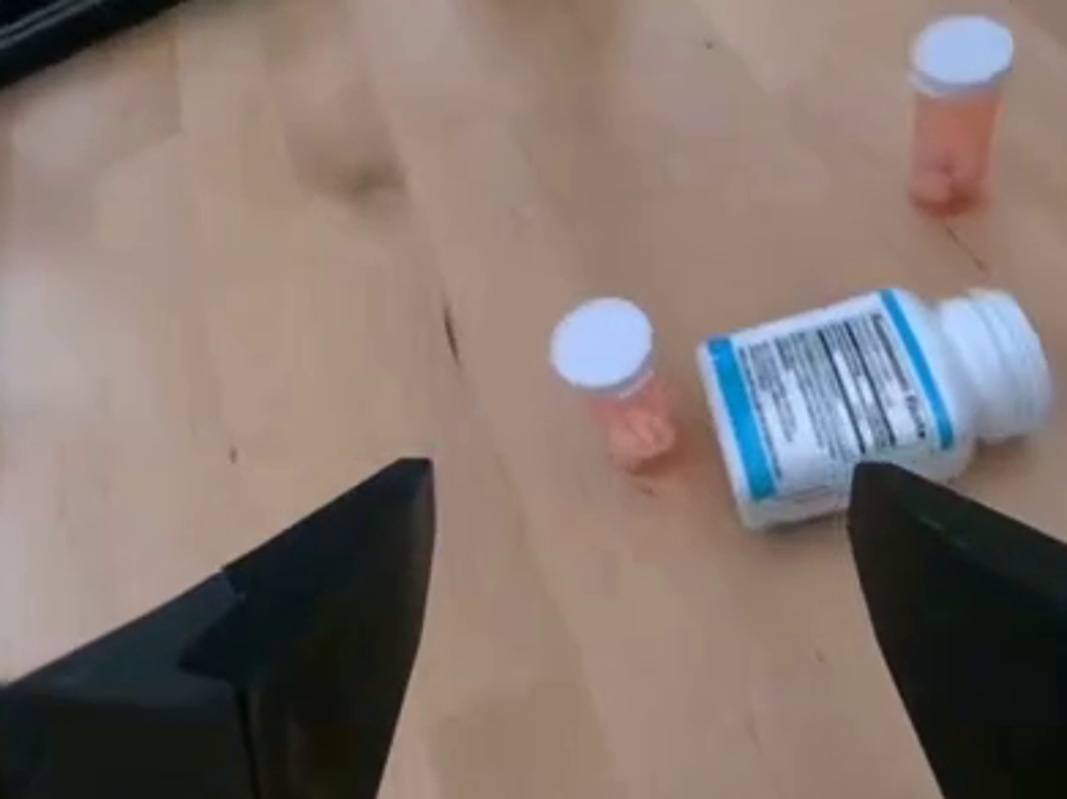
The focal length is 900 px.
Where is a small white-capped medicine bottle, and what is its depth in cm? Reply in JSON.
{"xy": [888, 380], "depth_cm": 22.5}
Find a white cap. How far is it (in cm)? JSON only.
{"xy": [604, 339], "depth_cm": 22.7}
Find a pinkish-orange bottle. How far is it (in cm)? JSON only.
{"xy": [961, 53], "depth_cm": 24.5}
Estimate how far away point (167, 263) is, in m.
0.38
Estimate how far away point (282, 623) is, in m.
0.07
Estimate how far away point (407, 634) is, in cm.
9.3
